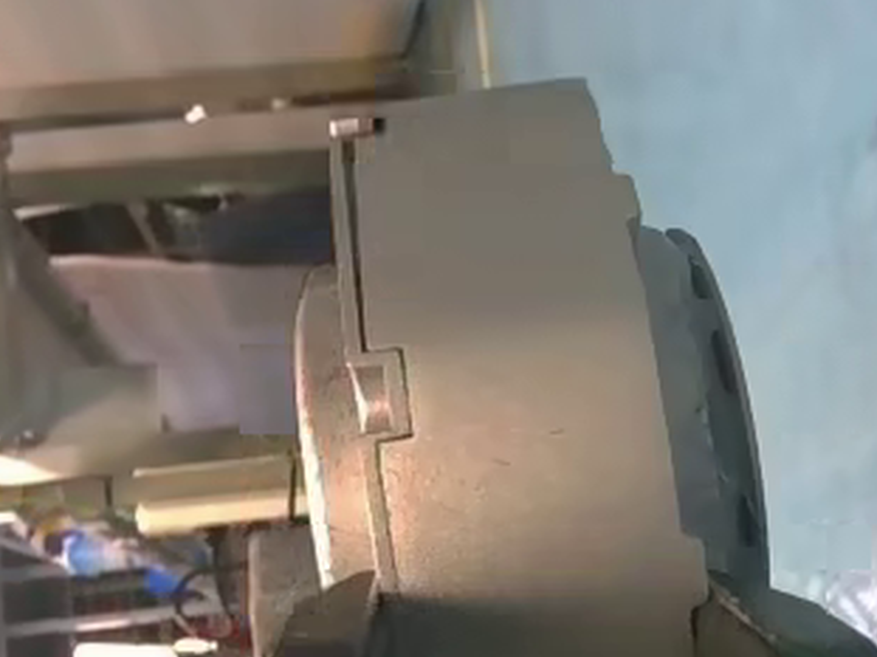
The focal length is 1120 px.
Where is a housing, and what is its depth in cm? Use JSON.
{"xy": [506, 480], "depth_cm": 9.2}
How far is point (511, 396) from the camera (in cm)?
9.4
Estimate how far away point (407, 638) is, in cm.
9.3
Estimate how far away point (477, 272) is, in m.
0.10
